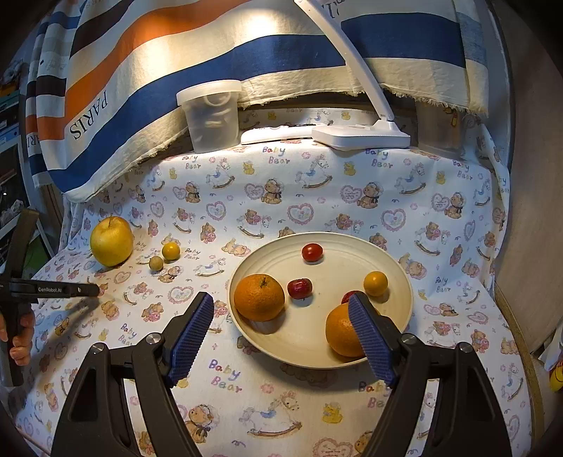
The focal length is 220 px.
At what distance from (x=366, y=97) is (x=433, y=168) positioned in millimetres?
172

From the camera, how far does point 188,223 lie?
34.8 centimetres

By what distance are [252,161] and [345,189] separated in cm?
12.6

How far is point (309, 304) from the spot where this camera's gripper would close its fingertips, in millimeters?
99

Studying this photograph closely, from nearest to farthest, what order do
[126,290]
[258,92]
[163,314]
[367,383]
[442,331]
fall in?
[367,383] < [442,331] < [163,314] < [126,290] < [258,92]

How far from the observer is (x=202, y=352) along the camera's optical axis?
0.576ft

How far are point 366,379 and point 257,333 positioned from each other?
0.11 meters

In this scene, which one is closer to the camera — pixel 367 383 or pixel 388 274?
pixel 367 383

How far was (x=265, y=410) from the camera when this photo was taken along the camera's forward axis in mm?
128

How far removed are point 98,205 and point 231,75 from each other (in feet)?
1.37

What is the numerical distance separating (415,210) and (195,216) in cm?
33.8

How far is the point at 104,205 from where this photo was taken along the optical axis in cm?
37.5

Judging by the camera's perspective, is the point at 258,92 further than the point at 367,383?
Yes

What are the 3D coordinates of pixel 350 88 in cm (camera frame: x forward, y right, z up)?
(27.2, 11.0, 23.8)

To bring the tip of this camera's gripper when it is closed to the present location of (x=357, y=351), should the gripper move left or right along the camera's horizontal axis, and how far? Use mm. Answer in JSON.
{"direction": "right", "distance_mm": 57}

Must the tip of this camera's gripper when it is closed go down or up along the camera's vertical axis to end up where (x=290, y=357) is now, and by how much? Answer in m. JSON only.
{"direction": "down", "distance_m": 0.063}

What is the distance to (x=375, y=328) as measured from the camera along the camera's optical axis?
0.08m

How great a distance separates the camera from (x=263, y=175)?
0.28 meters

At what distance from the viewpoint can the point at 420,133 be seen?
0.24 meters

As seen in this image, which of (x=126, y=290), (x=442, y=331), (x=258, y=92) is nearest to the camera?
(x=442, y=331)

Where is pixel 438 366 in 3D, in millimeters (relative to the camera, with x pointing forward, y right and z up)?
(53, 58, -48)

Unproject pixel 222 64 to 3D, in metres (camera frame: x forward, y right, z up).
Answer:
(0.270, -0.100, 0.294)

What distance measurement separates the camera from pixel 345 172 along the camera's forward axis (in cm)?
25.4

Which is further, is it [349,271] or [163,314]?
[349,271]

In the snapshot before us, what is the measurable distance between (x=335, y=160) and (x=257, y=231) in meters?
0.15

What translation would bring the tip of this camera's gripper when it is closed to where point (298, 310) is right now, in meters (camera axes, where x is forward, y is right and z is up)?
(0.083, 0.016, -0.039)

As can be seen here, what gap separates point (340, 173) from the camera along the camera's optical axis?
0.837 ft
